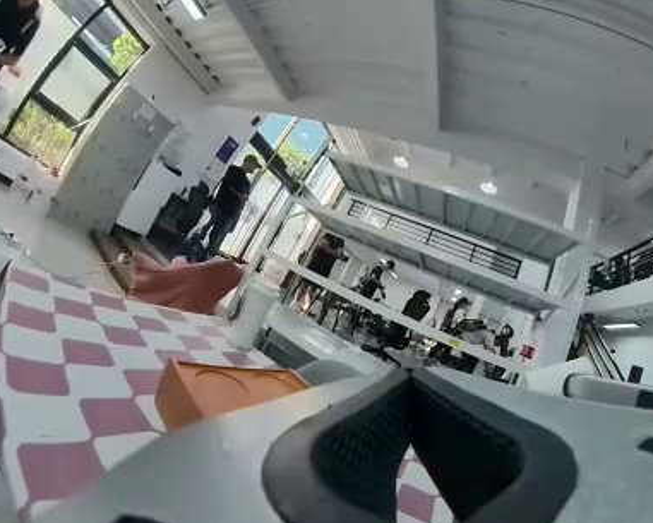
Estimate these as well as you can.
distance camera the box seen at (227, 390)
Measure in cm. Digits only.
36.9
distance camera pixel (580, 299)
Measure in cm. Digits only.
100.0
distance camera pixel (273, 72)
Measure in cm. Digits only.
262.2
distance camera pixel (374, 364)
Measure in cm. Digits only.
178.2
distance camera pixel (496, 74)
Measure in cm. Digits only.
137.1
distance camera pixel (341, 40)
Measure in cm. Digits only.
191.0
